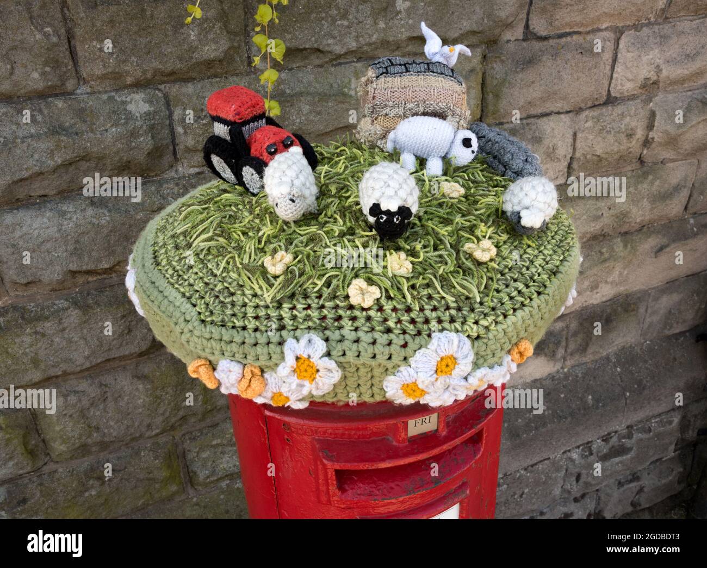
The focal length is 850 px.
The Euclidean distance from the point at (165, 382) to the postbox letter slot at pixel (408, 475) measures 2.4 ft.
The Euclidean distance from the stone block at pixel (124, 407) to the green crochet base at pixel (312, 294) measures 2.8 ft.
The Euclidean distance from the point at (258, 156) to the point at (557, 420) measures 4.7 ft.
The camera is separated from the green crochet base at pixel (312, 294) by 3.6 ft.
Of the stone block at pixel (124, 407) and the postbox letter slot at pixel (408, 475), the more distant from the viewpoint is the stone block.
